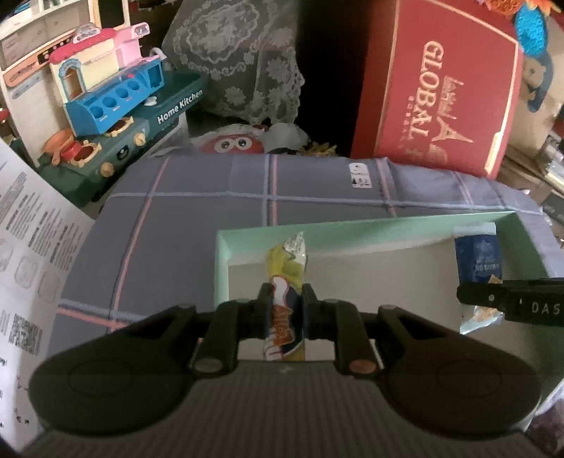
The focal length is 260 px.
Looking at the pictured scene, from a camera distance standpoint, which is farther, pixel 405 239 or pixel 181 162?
pixel 181 162

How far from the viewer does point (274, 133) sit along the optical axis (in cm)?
71.5

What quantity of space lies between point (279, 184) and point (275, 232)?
0.408 ft

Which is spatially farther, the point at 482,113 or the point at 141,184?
the point at 482,113

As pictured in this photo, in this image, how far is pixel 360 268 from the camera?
0.256 metres

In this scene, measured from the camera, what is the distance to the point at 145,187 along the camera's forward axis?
0.326 meters

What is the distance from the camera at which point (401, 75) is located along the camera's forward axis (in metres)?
0.375

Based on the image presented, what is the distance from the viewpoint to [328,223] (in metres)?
0.227

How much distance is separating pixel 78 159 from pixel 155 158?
0.247 meters

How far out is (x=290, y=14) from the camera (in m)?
0.560

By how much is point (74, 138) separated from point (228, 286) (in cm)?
56.3

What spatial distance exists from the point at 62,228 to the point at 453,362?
1.572 feet

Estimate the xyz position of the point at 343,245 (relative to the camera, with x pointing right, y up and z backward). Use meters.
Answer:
(0.057, -0.019, -0.250)

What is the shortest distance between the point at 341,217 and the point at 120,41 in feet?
2.296

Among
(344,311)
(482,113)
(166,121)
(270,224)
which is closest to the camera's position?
(344,311)

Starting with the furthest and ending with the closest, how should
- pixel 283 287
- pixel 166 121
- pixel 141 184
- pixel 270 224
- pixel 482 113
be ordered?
1. pixel 166 121
2. pixel 482 113
3. pixel 141 184
4. pixel 270 224
5. pixel 283 287

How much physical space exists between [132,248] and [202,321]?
9.11 inches

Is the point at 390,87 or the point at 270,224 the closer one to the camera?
the point at 270,224

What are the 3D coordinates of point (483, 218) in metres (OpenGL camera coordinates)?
(0.247, 0.009, -0.258)

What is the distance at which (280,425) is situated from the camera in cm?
4.1

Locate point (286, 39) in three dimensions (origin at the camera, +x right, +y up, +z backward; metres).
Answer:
(0.004, 0.503, -0.581)

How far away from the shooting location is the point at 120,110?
1.609 feet

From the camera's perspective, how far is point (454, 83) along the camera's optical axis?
35.7cm
